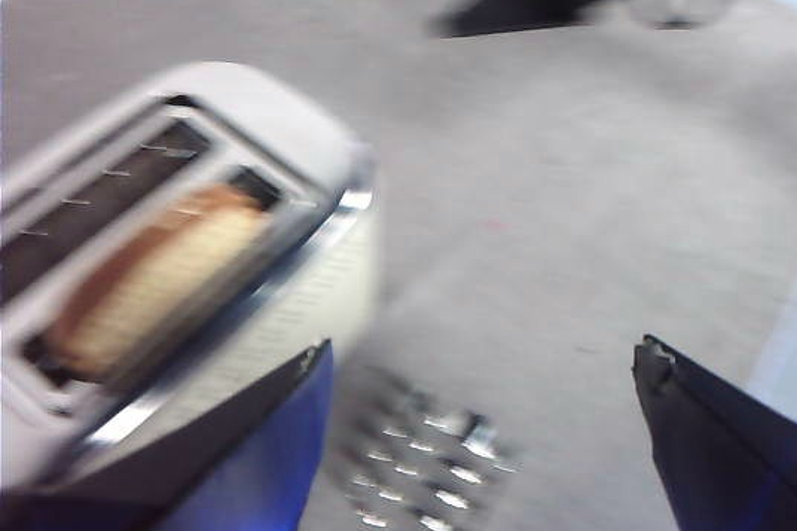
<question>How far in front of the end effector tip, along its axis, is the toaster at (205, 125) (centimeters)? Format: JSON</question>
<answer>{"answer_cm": 26.9}</answer>
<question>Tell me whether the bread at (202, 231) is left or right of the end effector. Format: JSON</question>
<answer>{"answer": "left"}</answer>
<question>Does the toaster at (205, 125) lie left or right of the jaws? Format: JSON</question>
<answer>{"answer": "left"}</answer>
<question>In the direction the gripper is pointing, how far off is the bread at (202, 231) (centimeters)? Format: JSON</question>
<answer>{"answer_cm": 18.3}</answer>
